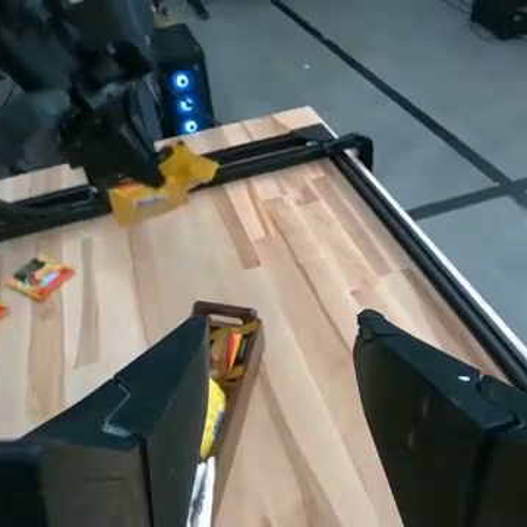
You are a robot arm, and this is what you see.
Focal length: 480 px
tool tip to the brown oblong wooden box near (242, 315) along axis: 0.358 metres
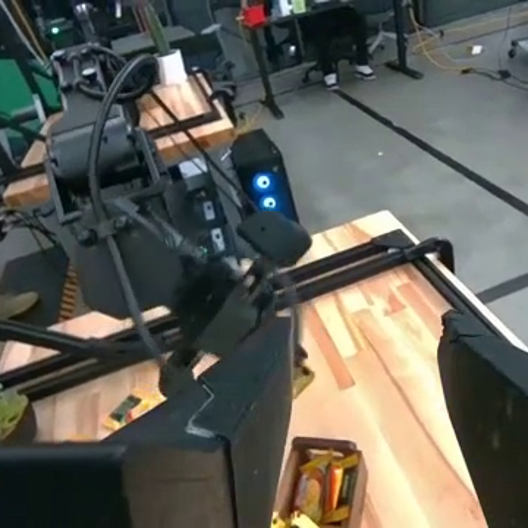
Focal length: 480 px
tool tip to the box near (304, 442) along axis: 0.313 metres
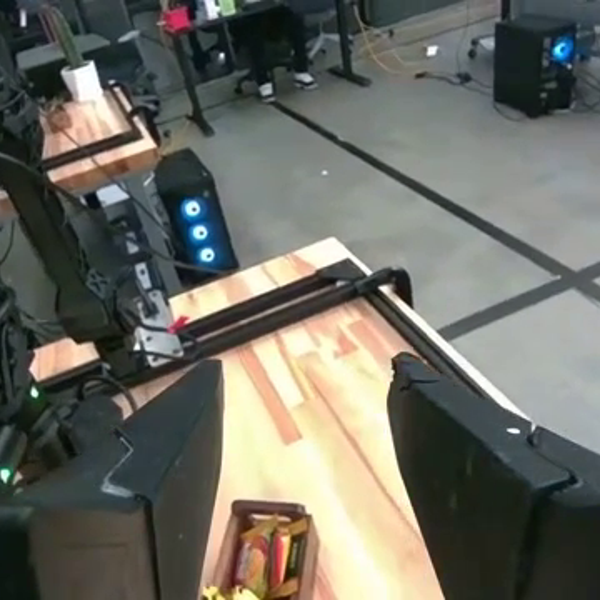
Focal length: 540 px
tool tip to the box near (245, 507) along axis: 0.307 metres
